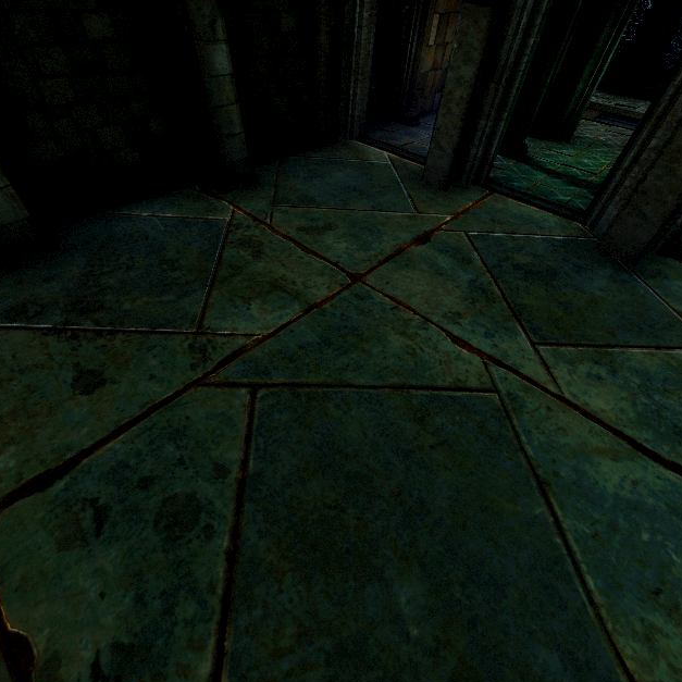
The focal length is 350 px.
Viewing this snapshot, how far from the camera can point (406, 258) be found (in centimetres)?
489

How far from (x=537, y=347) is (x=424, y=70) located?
9528 millimetres

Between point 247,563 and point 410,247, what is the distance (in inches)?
169

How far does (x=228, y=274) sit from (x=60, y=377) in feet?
6.67

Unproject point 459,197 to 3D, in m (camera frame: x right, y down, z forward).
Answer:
(2.18, -2.64, 6.37)

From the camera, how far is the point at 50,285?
13.2 ft

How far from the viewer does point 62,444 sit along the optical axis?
2760 millimetres

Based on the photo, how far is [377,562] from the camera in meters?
2.35

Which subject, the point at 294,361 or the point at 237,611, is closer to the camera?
the point at 237,611

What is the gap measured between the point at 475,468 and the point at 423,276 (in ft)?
8.48

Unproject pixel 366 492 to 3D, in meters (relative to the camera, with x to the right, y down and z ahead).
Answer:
(0.19, 1.15, 2.66)

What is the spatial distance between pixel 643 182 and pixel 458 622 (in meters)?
5.60

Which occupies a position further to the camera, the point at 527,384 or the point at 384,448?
the point at 527,384

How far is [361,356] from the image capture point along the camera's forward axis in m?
3.59

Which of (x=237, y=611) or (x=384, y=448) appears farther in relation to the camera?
(x=384, y=448)

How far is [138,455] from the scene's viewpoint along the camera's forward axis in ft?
8.99

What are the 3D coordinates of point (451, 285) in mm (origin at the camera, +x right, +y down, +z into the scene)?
(1444, -723, 4521)

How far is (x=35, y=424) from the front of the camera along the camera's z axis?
9.37 ft

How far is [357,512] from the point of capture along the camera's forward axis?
2.56 meters

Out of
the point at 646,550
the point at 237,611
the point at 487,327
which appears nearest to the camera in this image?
the point at 237,611

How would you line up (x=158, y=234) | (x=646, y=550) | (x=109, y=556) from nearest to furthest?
1. (x=109, y=556)
2. (x=646, y=550)
3. (x=158, y=234)

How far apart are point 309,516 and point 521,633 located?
148cm

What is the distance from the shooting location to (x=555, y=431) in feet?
10.3
